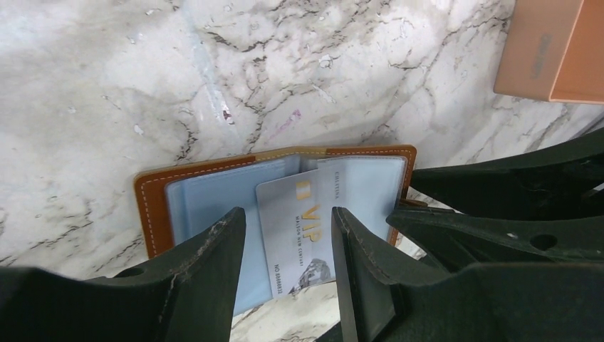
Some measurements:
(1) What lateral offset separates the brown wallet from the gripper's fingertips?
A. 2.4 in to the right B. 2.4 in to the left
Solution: B
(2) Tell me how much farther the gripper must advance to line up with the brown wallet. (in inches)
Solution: 0.2 in
